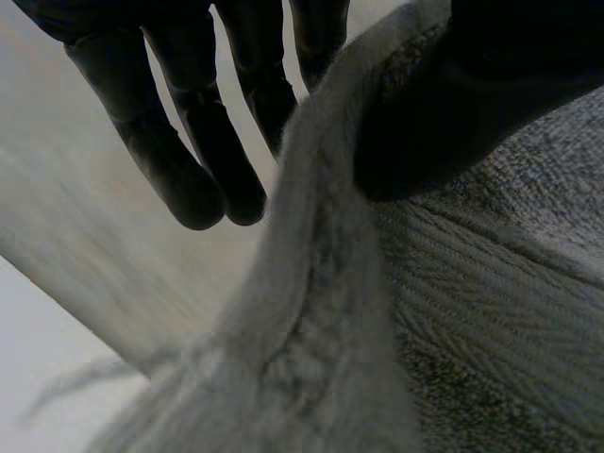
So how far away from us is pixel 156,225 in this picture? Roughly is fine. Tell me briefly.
Maybe 534 mm.
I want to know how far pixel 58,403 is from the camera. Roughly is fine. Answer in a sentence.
The depth is 530 mm.
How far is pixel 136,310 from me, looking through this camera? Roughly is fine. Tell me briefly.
552 mm from the camera.
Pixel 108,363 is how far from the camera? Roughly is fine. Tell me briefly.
Close to 543 mm.
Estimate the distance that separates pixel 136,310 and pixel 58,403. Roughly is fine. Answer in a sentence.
I get 169 mm.
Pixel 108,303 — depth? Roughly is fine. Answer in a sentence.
The depth is 545 mm.
